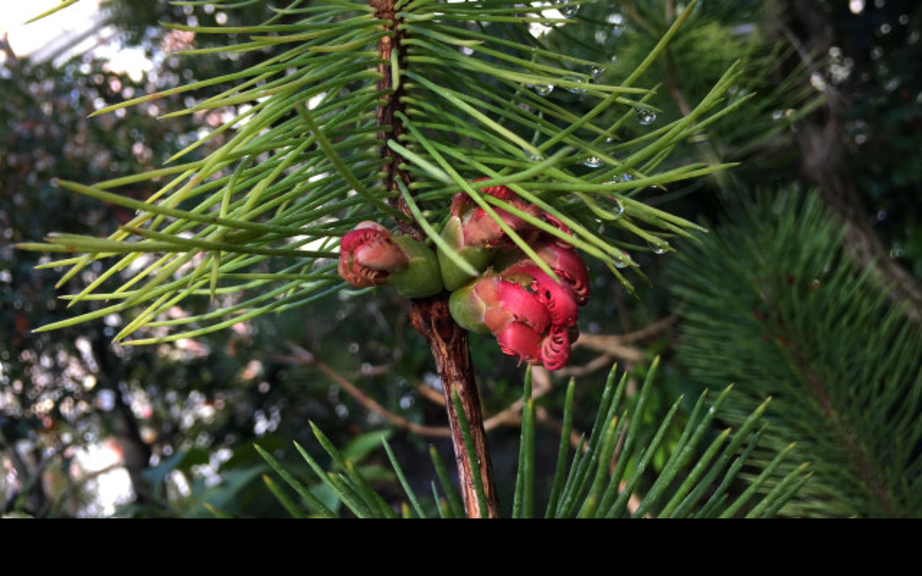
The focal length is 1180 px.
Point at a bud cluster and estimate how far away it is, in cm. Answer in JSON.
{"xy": [497, 284], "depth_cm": 15.1}
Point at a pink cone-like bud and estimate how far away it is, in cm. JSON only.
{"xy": [486, 223], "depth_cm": 15.0}
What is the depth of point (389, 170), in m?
0.164
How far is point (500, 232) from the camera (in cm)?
15.0
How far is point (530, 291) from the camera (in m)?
0.154
